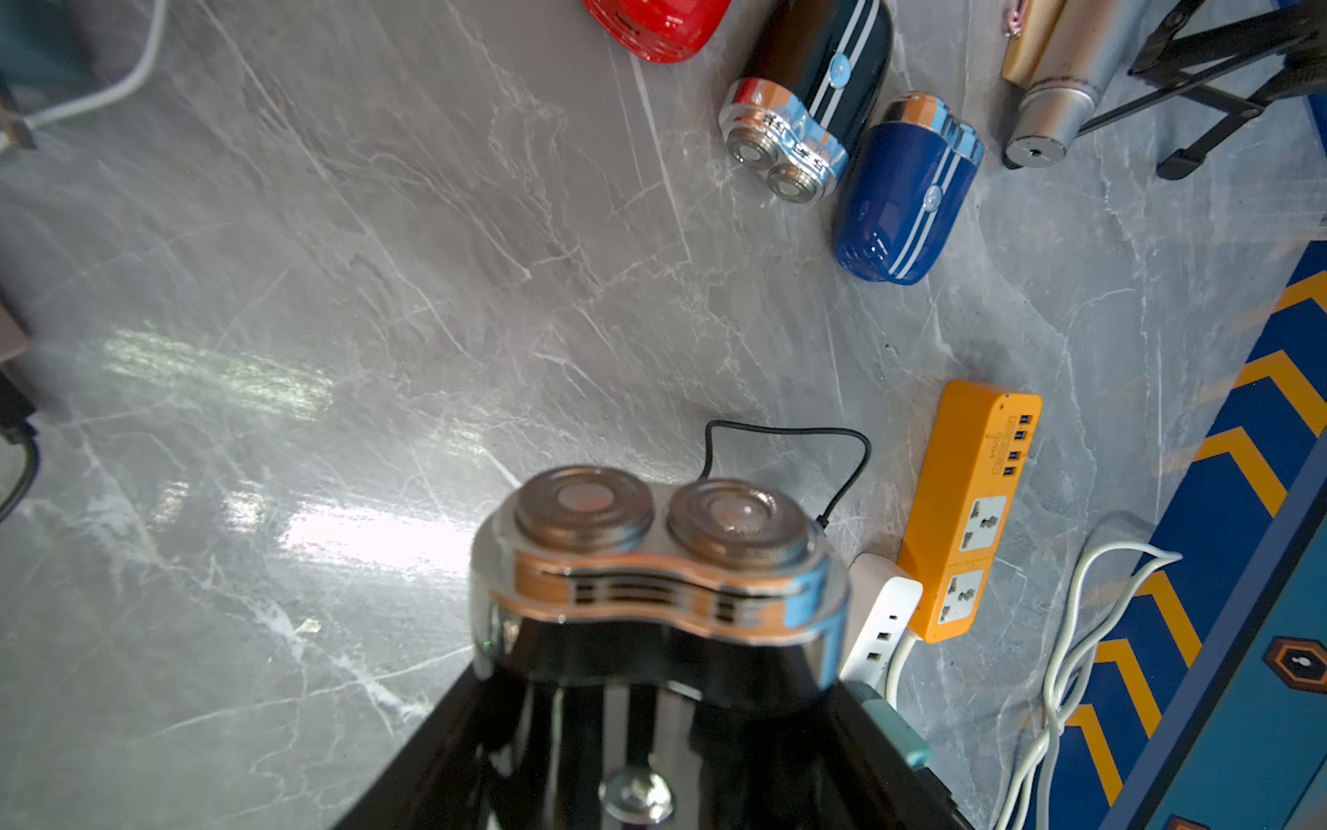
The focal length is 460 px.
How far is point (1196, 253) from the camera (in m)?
0.367
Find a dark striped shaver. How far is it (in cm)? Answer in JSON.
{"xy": [795, 111], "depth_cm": 16.7}
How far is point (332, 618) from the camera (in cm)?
18.3
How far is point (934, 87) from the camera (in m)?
0.228
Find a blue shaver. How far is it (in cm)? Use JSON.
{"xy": [914, 171], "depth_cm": 19.8}
